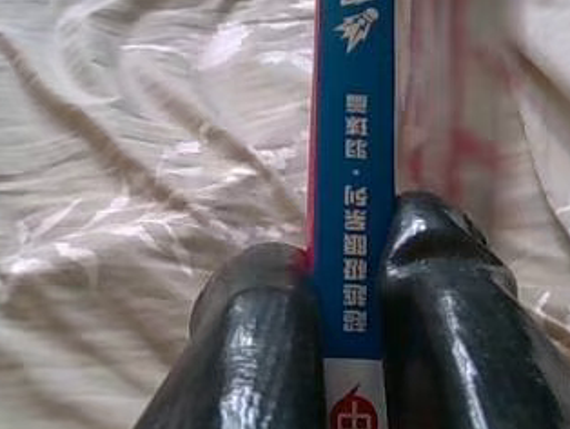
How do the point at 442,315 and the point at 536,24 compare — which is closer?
the point at 442,315

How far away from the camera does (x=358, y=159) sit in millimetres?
88

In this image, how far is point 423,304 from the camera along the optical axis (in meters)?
0.073

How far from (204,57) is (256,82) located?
0.191 ft

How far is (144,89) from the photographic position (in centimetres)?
55.2

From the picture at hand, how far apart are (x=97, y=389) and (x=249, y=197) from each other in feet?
0.489

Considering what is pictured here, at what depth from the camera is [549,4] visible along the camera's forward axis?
1.576 ft

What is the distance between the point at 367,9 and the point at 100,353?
0.351 m

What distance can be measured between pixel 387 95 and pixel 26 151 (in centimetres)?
47.8

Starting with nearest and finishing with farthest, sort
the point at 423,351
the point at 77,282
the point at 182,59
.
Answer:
the point at 423,351 < the point at 77,282 < the point at 182,59

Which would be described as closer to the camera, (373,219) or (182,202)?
(373,219)

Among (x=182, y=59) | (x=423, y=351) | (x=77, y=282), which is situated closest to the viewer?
(x=423, y=351)

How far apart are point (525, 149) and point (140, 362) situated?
0.282 meters

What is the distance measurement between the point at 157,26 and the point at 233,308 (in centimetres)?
57.4

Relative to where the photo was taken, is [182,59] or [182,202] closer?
[182,202]

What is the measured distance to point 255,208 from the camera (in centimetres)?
45.7

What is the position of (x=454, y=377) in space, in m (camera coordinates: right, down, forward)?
(0.015, 0.014, 0.063)

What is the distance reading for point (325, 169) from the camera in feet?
0.290

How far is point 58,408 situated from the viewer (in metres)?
0.389

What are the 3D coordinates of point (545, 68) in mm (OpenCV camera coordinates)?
(164, -92, 458)

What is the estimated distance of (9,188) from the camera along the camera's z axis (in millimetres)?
500

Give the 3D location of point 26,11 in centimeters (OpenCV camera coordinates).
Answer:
(-22.2, -17.2, 63.6)

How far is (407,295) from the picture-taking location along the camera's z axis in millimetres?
76
